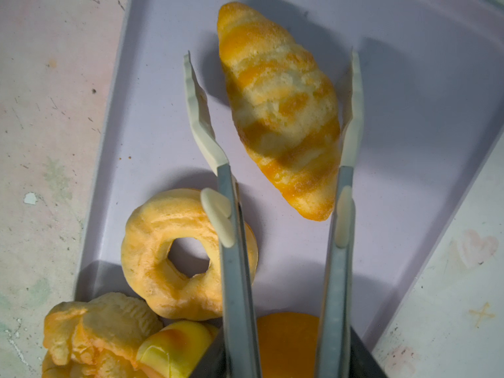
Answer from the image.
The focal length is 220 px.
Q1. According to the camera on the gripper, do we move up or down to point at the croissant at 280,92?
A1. Up.

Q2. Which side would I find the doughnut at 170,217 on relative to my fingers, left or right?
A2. Left.

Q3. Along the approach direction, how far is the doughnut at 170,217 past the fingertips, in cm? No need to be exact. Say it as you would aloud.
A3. Eight centimetres.

